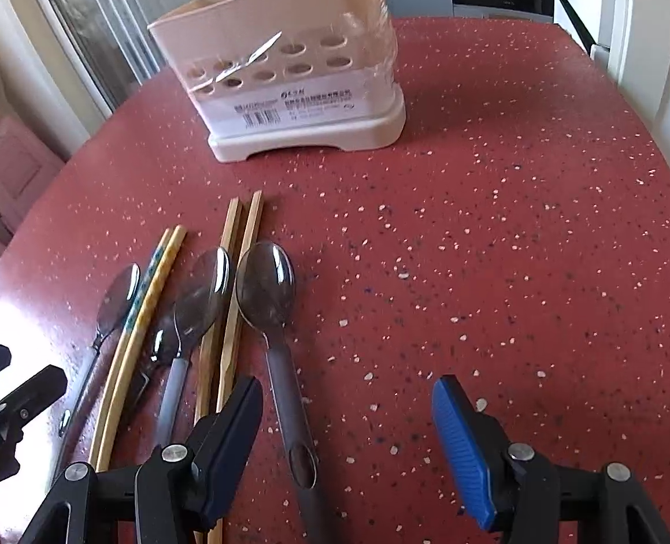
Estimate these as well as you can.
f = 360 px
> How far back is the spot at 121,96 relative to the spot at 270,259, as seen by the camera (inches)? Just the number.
28.4
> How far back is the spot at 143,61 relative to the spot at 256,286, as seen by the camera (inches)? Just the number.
20.9
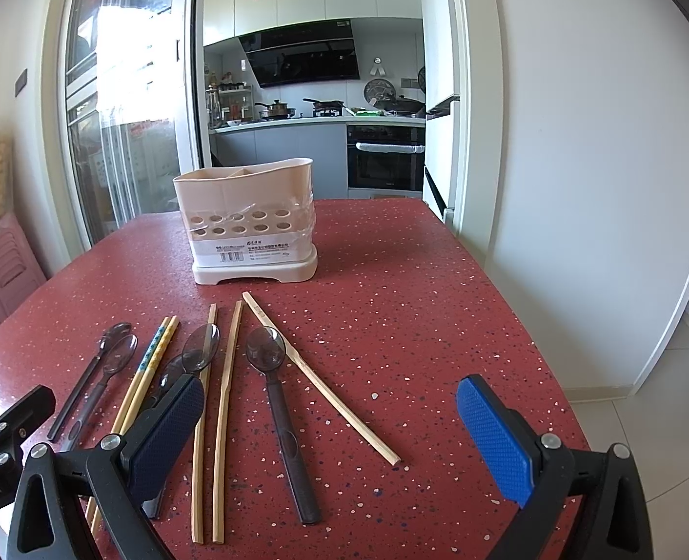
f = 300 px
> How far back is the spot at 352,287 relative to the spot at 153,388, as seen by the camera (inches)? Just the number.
5.4
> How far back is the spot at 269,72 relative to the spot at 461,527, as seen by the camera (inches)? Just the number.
76.9
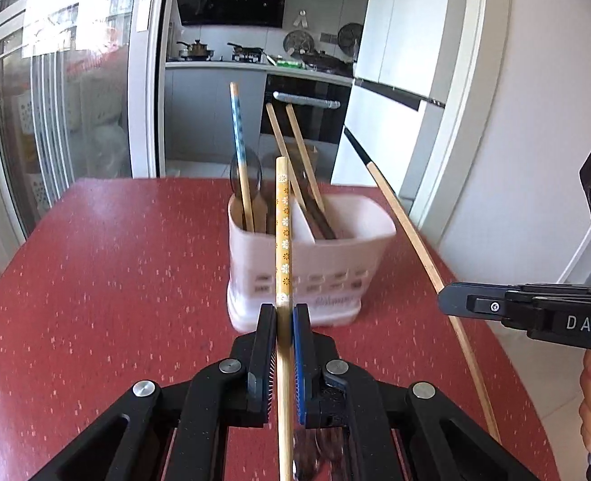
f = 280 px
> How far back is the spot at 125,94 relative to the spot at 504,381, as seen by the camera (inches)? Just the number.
8.5
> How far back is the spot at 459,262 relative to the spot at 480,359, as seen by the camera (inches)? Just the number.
12.7
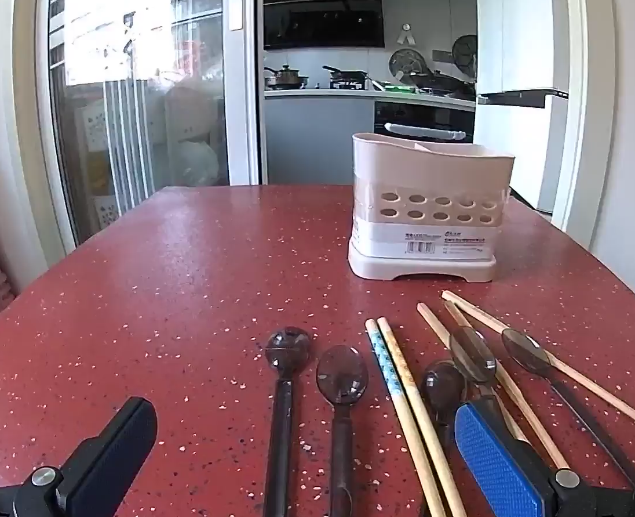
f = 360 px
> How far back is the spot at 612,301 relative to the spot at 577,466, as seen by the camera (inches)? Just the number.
6.5
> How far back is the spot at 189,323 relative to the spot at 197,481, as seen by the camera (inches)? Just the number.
5.0
